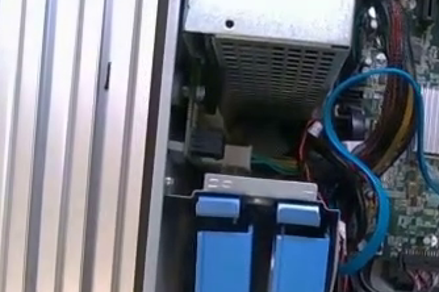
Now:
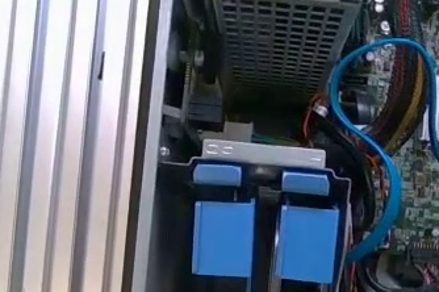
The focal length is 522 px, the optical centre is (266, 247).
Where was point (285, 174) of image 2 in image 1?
[280, 206]
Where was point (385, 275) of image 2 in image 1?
[379, 279]
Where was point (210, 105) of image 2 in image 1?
[212, 139]
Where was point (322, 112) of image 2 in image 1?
[317, 134]
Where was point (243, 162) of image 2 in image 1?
[241, 194]
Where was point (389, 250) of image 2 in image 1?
[383, 257]
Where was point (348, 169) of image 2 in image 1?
[342, 186]
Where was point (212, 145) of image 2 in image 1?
[213, 179]
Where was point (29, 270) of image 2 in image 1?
[42, 273]
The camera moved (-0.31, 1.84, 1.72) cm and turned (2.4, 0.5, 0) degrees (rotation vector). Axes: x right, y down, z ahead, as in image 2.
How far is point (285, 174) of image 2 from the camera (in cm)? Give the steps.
In image 1: (280, 206)
Lens distortion: small
With the camera's turn undone = (280, 206) rotated by (-2.4, -0.5, 0) degrees = (275, 228)
Parallax in y = 228 - 174 = 54 px
Pixels from centre = 228 - 247 = -19 px
Depth = (focal length × move down - pixels from centre × move ahead) / parallax = (522 × 1.84 - (-19) × 1.72) / 54 = (960.48 - (-32.68)) / 54 = 993.16 / 54 = 18.4 cm
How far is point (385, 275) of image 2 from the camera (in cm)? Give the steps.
In image 1: (379, 279)
Lens distortion: small
With the camera's turn undone = (379, 279) rotated by (-2.4, -0.5, 0) degrees = (375, 301)
Parallax in y = 301 - 275 = 26 px
Pixels from centre = 301 - 247 = 54 px
Depth = (focal length × move down - pixels from centre × move ahead) / parallax = (522 × 1.84 - 54 × 1.72) / 26 = (960.48 - 92.88) / 26 = 867.6 / 26 = 33.4 cm
